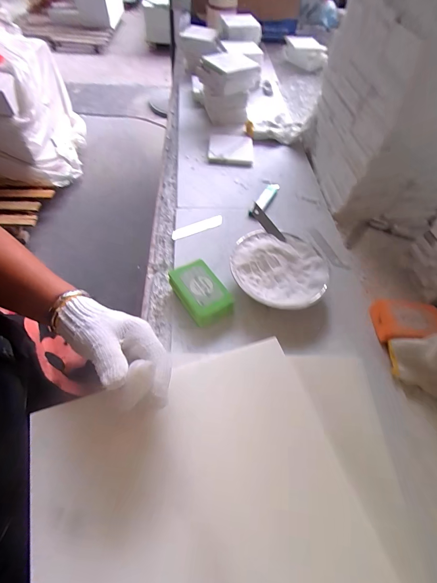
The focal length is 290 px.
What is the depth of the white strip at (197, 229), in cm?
54.2
